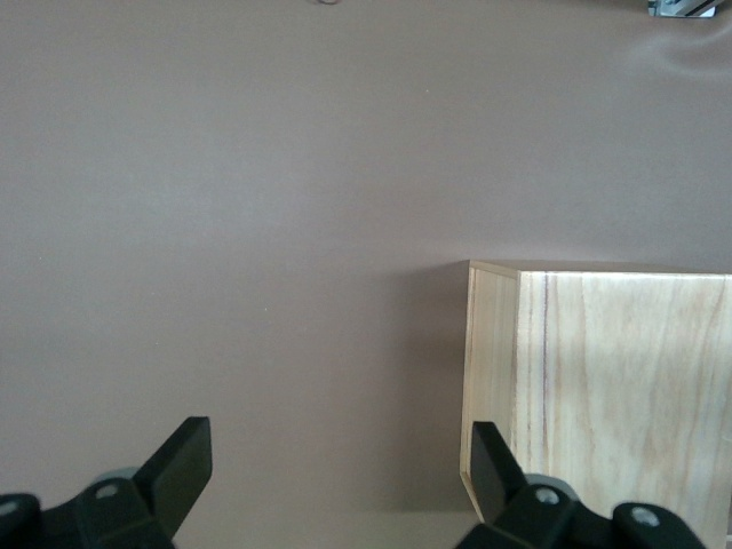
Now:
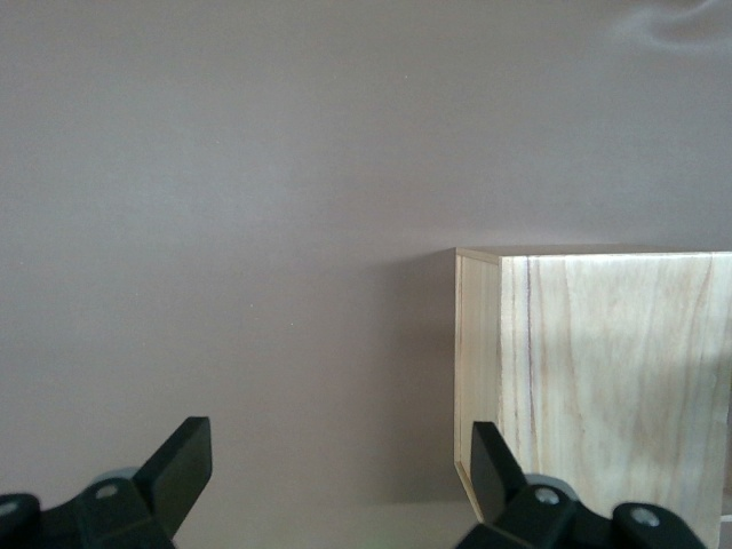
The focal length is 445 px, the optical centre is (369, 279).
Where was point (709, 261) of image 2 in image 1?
[723, 283]
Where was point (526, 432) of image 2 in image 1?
[538, 445]
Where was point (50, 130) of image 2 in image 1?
[76, 130]
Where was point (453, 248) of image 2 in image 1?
[467, 261]
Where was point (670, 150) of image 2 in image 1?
[683, 172]
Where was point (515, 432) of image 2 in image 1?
[527, 445]
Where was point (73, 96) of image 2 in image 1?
[100, 97]
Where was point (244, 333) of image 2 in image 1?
[257, 336]
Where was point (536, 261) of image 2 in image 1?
[554, 277]
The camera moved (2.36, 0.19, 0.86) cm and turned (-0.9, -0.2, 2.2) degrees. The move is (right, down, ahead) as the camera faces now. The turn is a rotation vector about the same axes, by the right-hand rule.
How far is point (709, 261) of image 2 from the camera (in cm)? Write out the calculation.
Same point in image 1: (723, 283)
Lens distortion: small
With the camera's turn undone = (723, 283) rotated by (0.9, 0.2, -2.2) degrees = (725, 262)
Disparity in x = 725 - 709 = 16 px
Pixels from centre = 725 - 369 = 356 px
Depth = (focal length * move right - pixels from centre * move ahead) / disparity = (445 * 2.36 - 356 * 0.86) / 16 = (1050.2 - 306.16) / 16 = 744.04 / 16 = 46.5 cm
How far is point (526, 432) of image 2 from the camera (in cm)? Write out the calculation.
Same point in image 1: (538, 445)
Lens distortion: small
With the camera's turn undone = (538, 445) rotated by (0.9, 0.2, -2.2) degrees = (545, 431)
Disparity in x = 545 - 526 = 19 px
Pixels from centre = 545 - 369 = 176 px
Depth = (focal length * move right - pixels from centre * move ahead) / disparity = (445 * 2.36 - 176 * 0.86) / 19 = (1050.2 - 151.36) / 19 = 898.84 / 19 = 47.3 cm
